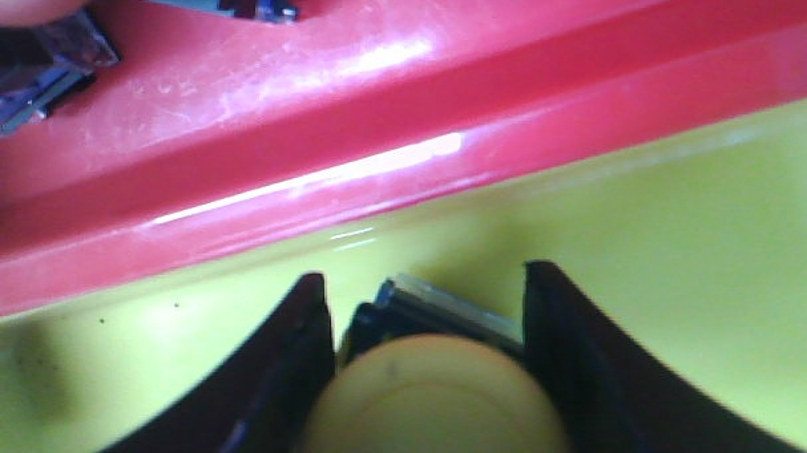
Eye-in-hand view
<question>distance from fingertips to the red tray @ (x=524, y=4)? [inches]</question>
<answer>2.9 inches</answer>
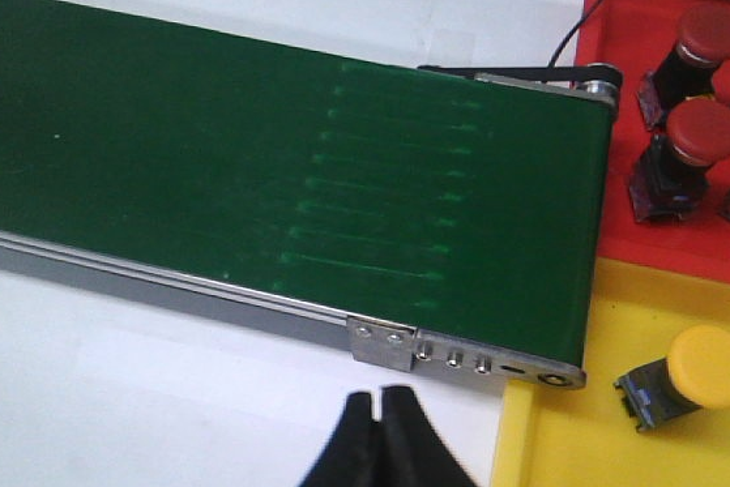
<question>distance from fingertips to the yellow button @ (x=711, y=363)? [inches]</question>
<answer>8.7 inches</answer>
